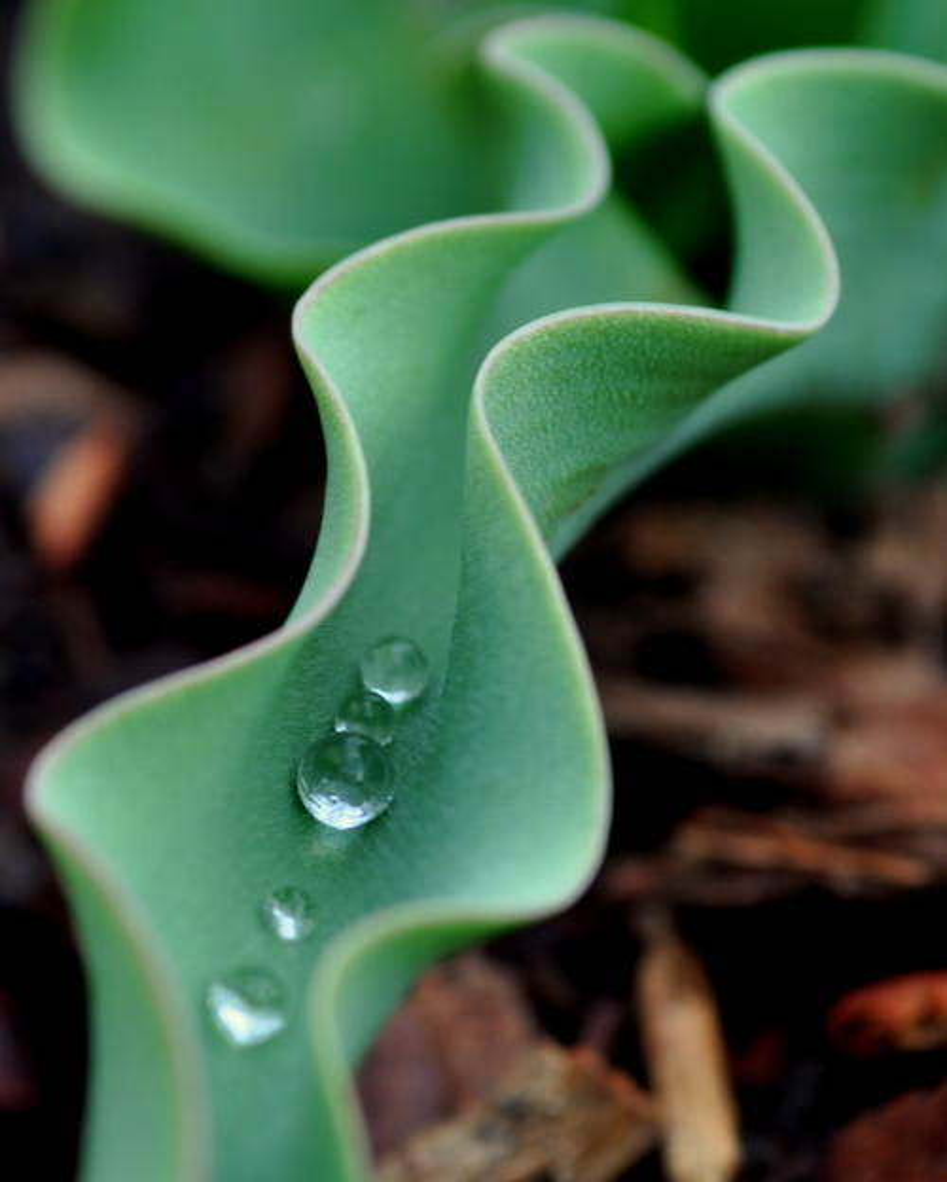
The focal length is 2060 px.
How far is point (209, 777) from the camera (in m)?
0.105
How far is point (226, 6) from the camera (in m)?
0.172
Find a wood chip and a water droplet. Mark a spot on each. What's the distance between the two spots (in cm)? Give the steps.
Wood chip: at (686, 1057), depth ≈ 13.9 cm
Water droplet: at (345, 781), depth ≈ 11.1 cm
Offset across the image ≈ 3.0 cm
Depth offset = 13.9 - 11.1 = 2.8 cm
Distance = sqrt(offset across the image^2 + depth offset^2) = sqrt(3.0^2 + 2.8^2) = 4.1 cm
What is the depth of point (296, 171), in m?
0.171
